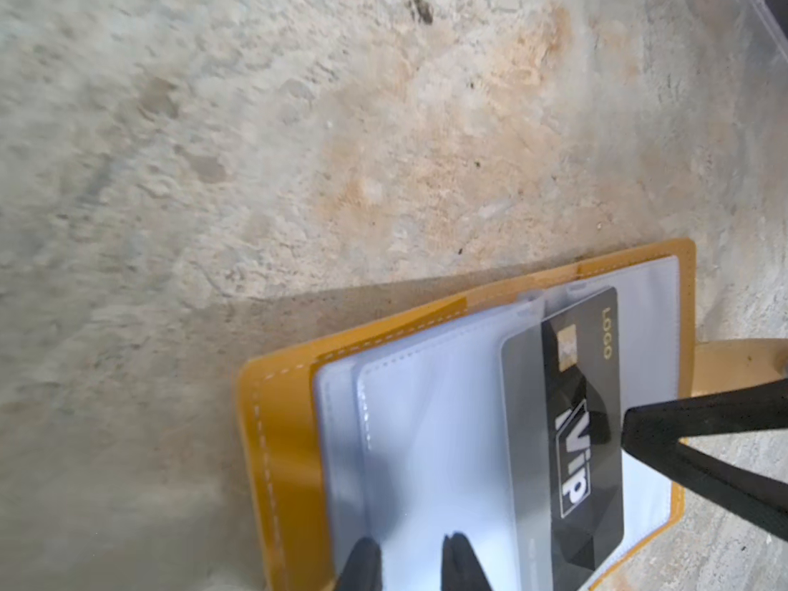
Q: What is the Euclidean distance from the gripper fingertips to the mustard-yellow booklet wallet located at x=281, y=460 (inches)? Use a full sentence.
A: The Euclidean distance from the gripper fingertips to the mustard-yellow booklet wallet located at x=281, y=460 is 1.2 inches.
